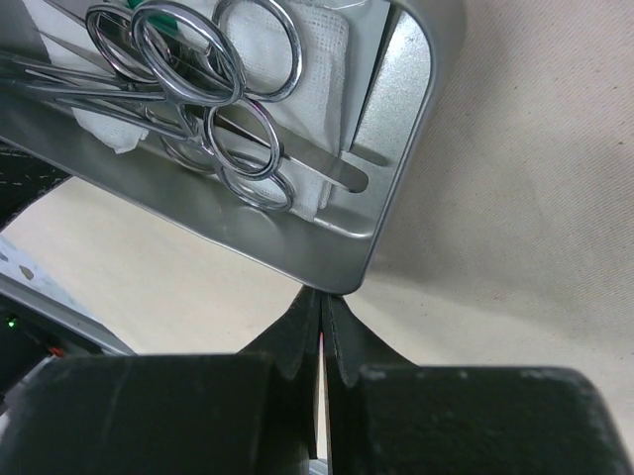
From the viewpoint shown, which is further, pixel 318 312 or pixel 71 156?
pixel 71 156

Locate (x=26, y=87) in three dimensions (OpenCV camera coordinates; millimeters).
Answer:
(-120, -63, 155)

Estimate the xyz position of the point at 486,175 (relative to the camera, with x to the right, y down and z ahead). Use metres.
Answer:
(0.045, -0.019, 0.109)

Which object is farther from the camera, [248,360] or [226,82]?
[226,82]

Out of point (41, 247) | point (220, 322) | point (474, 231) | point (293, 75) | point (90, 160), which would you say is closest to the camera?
point (293, 75)

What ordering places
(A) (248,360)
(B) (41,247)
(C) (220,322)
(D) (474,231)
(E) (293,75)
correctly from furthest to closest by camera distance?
(B) (41,247) → (C) (220,322) → (D) (474,231) → (E) (293,75) → (A) (248,360)

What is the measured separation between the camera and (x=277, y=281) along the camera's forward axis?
0.604 ft

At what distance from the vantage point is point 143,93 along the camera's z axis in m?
0.123

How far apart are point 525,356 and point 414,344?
1.74 inches

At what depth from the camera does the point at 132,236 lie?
0.704 ft

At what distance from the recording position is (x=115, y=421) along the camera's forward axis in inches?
1.20

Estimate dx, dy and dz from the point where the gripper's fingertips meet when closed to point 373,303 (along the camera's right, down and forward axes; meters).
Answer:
(0.022, 0.007, 0.015)

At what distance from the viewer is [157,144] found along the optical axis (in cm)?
14.8

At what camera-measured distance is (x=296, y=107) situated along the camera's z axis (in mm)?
109

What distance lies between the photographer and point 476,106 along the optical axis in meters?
0.098

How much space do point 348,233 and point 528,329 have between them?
74 millimetres

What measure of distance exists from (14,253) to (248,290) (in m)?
0.247

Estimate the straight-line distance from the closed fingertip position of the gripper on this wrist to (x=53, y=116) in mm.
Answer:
132

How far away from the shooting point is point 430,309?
0.153 metres

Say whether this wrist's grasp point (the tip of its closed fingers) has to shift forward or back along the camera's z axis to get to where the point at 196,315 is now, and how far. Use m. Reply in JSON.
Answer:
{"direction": "forward", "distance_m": 0.095}

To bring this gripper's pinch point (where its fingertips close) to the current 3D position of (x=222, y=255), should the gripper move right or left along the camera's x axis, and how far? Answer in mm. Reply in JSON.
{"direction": "left", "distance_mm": 48}

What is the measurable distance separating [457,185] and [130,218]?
0.547 ft

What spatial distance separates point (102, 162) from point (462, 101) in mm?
131

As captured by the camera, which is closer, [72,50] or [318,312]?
[318,312]

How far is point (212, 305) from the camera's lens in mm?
226

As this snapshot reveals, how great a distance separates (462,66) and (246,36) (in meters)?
0.054

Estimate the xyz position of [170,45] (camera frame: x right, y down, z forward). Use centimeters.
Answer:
(-4.5, -5.8, 11.2)
